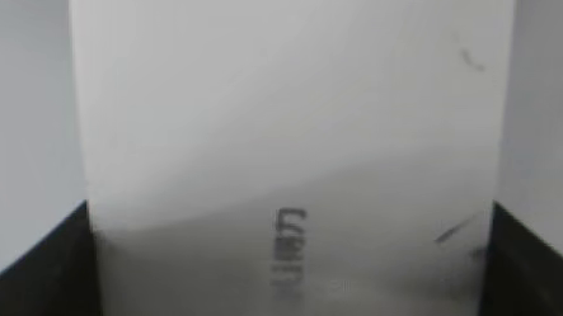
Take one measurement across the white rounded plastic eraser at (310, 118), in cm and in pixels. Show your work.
Physical size ≈ 6.1 cm
Endpoints: (80, 118), (501, 118)
Apparent size = 501 − 80 = 421 px
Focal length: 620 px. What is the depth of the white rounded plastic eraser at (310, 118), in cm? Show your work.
Depth = focal length × physical size ÷ apparent size = 620 × 6.1 ÷ 421 = 9.0 cm
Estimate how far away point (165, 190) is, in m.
0.09
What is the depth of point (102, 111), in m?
0.09
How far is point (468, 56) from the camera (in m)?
0.09
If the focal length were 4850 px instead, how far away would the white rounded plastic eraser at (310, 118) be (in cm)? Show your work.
Depth = focal length × physical size ÷ apparent size = 4850 × 6.1 ÷ 421 = 70.3 cm
